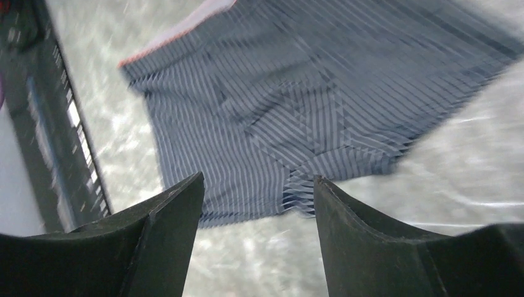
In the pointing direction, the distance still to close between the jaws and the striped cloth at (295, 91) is 15 cm.
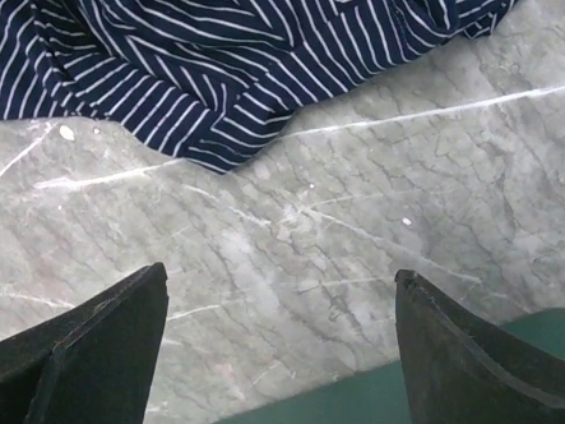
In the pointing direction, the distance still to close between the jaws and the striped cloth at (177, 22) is 14 cm.
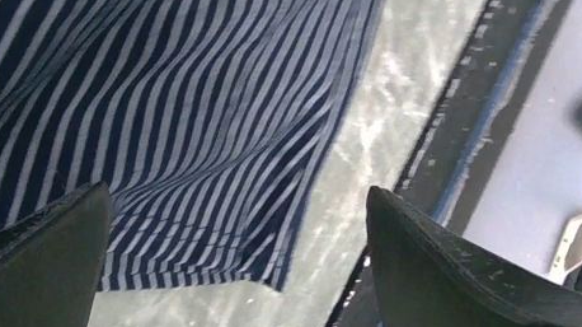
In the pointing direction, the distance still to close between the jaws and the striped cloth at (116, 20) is 6 cm.
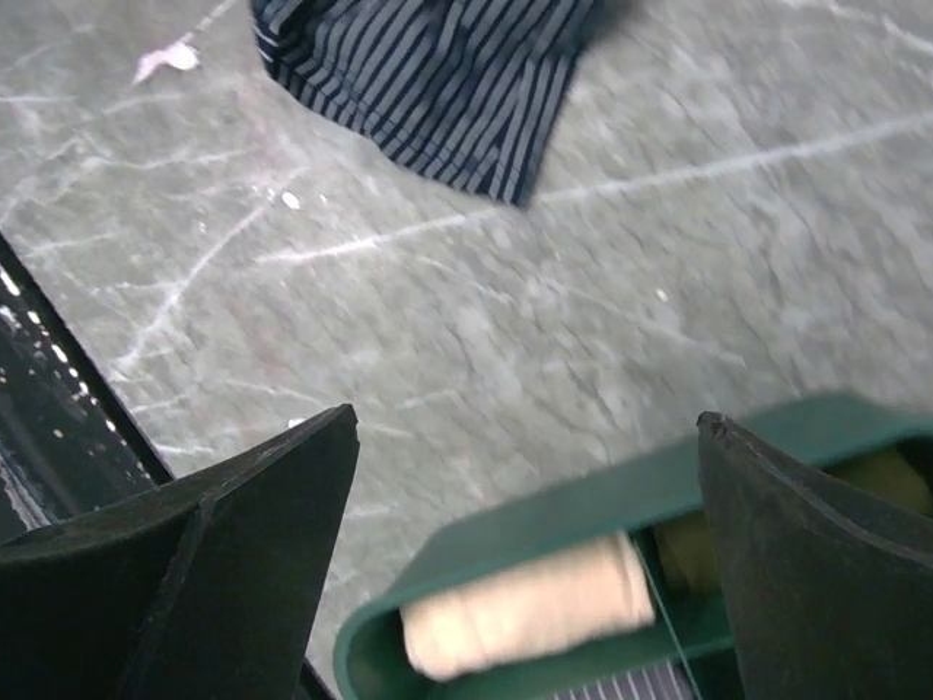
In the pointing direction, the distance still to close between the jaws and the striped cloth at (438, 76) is 18 cm.
